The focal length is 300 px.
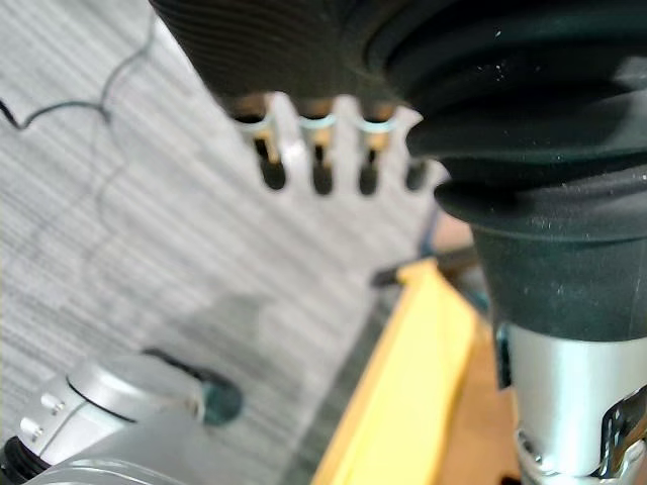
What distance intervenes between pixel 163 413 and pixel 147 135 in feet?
1.656

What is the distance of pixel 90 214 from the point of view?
1.576 feet

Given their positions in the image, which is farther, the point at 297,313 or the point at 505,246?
the point at 297,313

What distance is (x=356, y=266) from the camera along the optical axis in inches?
27.72

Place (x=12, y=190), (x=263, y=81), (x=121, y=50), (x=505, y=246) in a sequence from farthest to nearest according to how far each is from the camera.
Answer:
(x=121, y=50)
(x=12, y=190)
(x=263, y=81)
(x=505, y=246)

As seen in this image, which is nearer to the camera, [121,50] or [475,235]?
[475,235]

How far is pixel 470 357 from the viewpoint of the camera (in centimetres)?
53.1

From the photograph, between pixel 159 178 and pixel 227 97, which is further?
pixel 159 178

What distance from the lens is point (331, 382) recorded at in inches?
24.08

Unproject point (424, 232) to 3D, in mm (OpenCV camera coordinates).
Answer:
(244, -52, 822)

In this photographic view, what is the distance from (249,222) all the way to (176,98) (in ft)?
0.888

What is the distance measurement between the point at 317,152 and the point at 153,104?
56.2 cm

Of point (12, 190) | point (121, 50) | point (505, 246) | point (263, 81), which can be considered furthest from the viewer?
point (121, 50)

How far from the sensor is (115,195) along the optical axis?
1.644ft

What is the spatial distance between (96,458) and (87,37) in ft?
2.250

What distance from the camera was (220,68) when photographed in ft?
0.272

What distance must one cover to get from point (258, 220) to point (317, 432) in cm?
42.5

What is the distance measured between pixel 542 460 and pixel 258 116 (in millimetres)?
142

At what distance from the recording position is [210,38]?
73 millimetres

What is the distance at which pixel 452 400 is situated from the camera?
19.41 inches

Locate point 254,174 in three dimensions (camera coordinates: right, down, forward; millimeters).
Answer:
(-164, -160, 626)

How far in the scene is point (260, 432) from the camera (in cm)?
53.2

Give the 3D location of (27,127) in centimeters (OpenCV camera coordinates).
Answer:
(-46.7, -18.9, 45.6)
